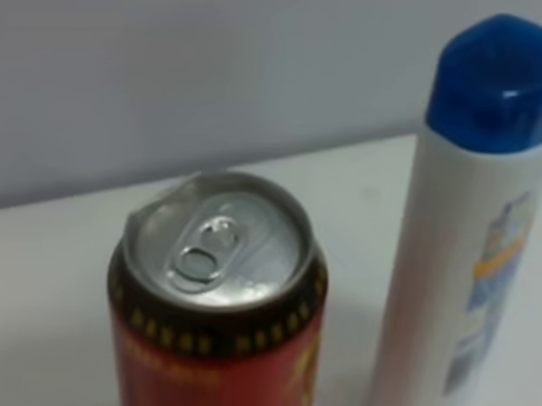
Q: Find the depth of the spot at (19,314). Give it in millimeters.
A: The camera is 389 millimeters from the spot at (19,314).
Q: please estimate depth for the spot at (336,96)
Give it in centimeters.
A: Its depth is about 50.1 centimeters.
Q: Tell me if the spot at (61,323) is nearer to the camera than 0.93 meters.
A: yes
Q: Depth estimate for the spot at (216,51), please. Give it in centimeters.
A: Roughly 45.5 centimeters.
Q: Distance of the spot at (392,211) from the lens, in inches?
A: The depth is 18.3 inches.
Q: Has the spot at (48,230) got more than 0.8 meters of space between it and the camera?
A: no
